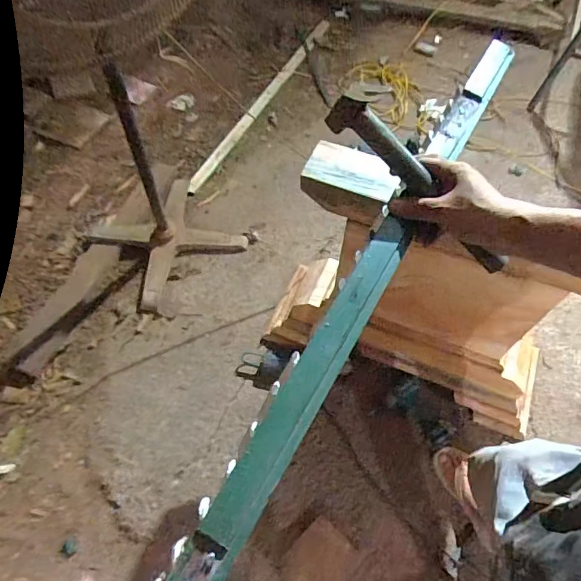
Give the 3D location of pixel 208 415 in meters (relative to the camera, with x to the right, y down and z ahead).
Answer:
(-0.226, 0.344, 1.288)

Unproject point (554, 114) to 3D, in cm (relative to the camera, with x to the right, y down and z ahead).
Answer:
(107.8, -71.7, 191.1)

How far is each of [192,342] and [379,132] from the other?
1.016 m

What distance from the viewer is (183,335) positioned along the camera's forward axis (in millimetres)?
1387

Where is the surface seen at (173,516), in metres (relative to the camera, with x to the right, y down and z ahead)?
(-0.289, 0.557, 1.158)

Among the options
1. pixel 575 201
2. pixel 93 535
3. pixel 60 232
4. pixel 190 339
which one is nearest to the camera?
pixel 93 535

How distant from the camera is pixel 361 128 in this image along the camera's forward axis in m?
0.494

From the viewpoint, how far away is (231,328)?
141.5 cm

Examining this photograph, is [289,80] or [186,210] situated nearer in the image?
[186,210]

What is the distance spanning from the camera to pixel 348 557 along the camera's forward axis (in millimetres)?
1137

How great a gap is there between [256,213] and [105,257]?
516 millimetres

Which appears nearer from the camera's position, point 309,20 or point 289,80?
point 289,80

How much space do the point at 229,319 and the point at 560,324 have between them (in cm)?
103.5

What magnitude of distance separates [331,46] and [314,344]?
1939 mm

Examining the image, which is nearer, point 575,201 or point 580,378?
point 580,378

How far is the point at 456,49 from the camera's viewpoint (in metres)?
2.097

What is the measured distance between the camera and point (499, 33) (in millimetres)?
2174

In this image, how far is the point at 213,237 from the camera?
1.556m

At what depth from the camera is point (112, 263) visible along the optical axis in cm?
151.0

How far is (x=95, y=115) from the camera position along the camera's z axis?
5.840 feet

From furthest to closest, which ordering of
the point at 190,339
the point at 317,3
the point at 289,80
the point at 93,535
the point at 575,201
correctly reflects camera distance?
the point at 317,3, the point at 289,80, the point at 575,201, the point at 190,339, the point at 93,535

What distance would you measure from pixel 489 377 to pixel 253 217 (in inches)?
35.21

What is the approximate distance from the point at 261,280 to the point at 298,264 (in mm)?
129
